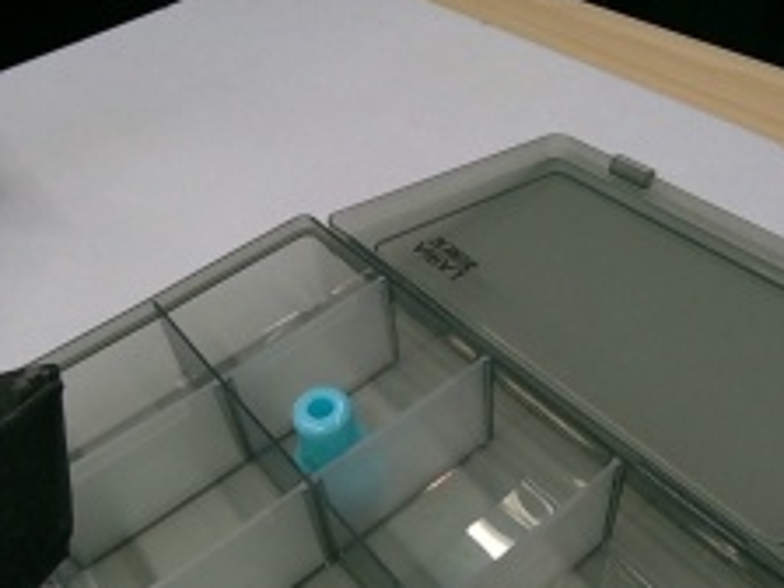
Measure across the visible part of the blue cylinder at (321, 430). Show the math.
True span ~ 1.8 cm
Endpoints: (295, 430), (358, 430)
Span in the image = 358 - 295 = 63 px
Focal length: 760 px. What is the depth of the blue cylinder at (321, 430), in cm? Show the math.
Depth = focal length * true span / span in the image = 760 * 1.8 / 63 = 21.7 cm
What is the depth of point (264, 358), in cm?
23.6
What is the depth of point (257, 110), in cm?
43.0
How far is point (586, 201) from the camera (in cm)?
32.1
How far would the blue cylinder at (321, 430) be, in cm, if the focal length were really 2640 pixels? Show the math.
Depth = focal length * true span / span in the image = 2640 * 1.8 / 63 = 75.4 cm
